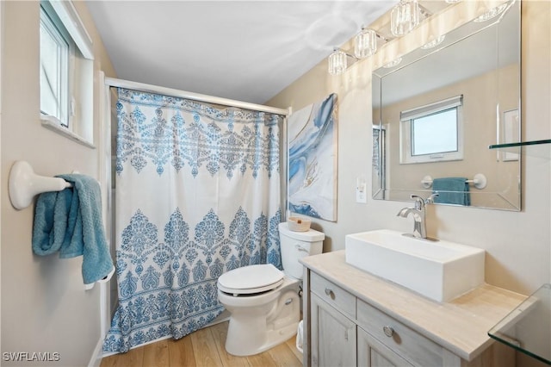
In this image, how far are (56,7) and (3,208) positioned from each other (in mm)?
903

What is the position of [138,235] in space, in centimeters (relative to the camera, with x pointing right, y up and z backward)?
(-100, -38, -160)

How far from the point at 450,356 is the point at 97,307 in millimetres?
1885

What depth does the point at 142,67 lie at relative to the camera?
189cm

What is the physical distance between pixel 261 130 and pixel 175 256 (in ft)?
4.28

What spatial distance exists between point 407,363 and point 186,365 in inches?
54.8

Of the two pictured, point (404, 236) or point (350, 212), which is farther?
point (350, 212)

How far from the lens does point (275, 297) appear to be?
1565 mm

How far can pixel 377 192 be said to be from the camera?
1347 millimetres

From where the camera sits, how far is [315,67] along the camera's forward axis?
184cm

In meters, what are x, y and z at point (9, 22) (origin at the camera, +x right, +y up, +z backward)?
(-0.74, 0.45, -0.62)

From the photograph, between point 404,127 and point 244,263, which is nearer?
point 404,127

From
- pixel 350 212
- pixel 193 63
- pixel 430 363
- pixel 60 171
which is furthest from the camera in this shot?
pixel 193 63

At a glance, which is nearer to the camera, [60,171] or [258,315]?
[60,171]

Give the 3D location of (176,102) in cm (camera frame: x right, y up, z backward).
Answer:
(-78, 63, -174)

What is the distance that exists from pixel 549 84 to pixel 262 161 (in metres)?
1.73

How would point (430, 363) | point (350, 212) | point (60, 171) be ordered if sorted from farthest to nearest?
point (350, 212), point (60, 171), point (430, 363)

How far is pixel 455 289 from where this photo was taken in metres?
0.79

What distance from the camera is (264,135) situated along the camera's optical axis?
2.14m

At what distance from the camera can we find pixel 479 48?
0.95 metres

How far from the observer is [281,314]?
1725 millimetres

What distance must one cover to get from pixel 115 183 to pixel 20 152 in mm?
1012

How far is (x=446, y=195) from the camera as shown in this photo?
1.04m
